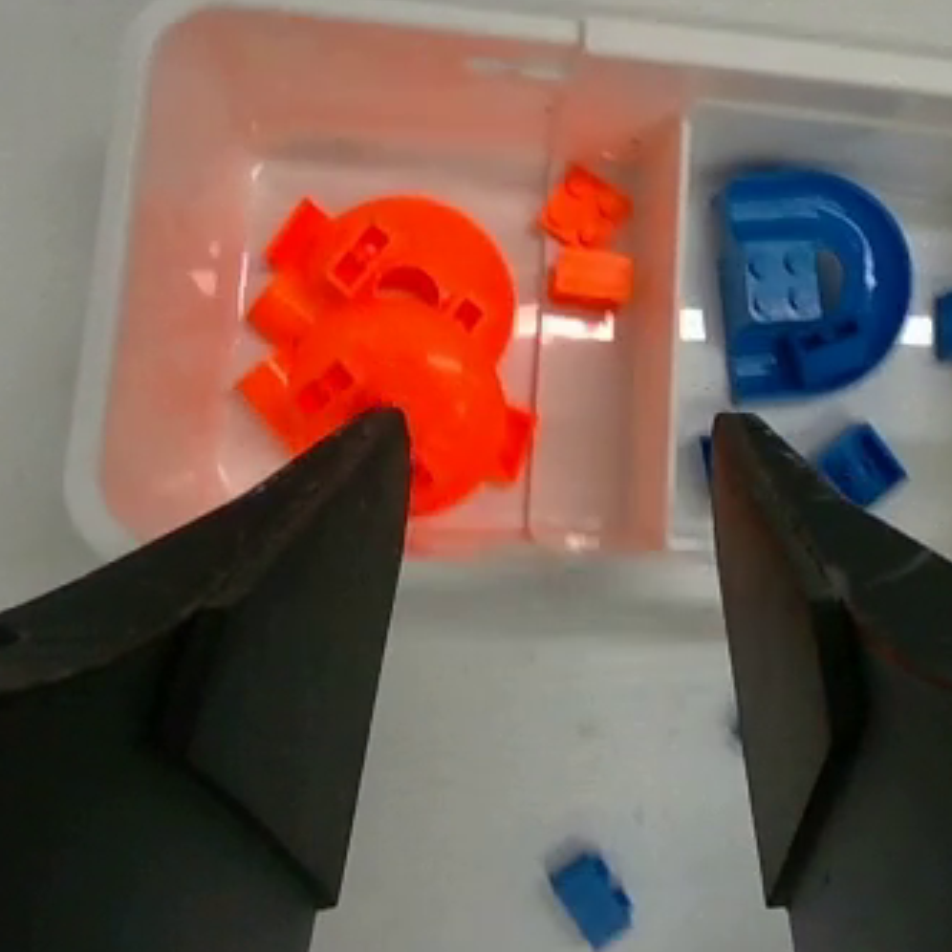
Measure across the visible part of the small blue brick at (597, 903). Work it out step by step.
Physical size: about 1.8 cm
Edges: (569, 861), (618, 935)
Size in the image = sqrt((618 - 569)^2 + (935 - 861)^2) = 89 px
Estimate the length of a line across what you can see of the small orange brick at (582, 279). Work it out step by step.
Physical size: about 1.7 cm
Edges: (551, 279), (632, 279)
Size in the image = 632 - 551 = 81 px
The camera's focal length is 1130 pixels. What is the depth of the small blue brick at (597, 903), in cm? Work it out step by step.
Distance = focal length * physical size / size in the image = 1130 * 1.8 / 89 = 22.9 cm
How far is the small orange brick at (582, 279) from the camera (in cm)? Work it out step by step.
Distance = focal length * physical size / size in the image = 1130 * 1.7 / 81 = 23.7 cm
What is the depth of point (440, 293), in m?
0.232
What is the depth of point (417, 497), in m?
0.216
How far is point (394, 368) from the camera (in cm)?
21.7
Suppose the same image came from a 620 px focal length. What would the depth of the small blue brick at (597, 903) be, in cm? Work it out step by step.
Distance = focal length * physical size / size in the image = 620 * 1.8 / 89 = 12.5 cm
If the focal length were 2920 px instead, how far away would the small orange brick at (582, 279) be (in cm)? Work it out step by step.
Distance = focal length * physical size / size in the image = 2920 * 1.7 / 81 = 61.3 cm
